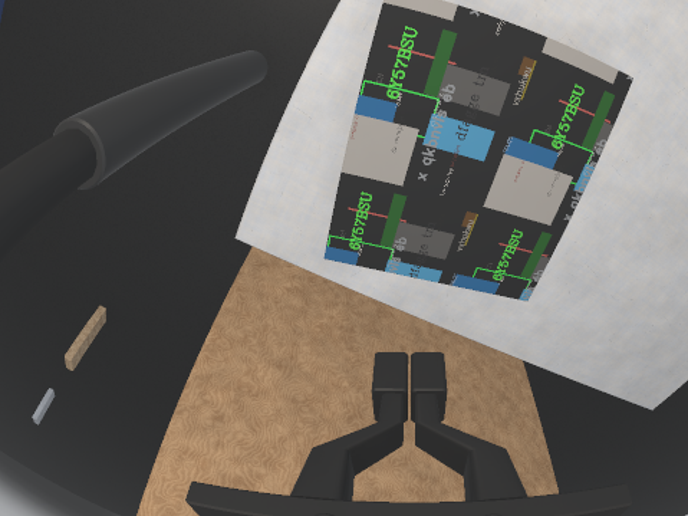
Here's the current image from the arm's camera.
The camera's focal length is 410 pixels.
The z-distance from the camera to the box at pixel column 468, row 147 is 30.8 centimetres.
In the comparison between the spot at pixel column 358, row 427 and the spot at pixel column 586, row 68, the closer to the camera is the spot at pixel column 586, row 68.
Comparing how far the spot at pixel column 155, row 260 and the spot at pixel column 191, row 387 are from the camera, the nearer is the spot at pixel column 191, row 387.
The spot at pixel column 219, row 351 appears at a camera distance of 69.0 centimetres.
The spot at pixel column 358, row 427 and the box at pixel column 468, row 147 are 54.9 centimetres apart.
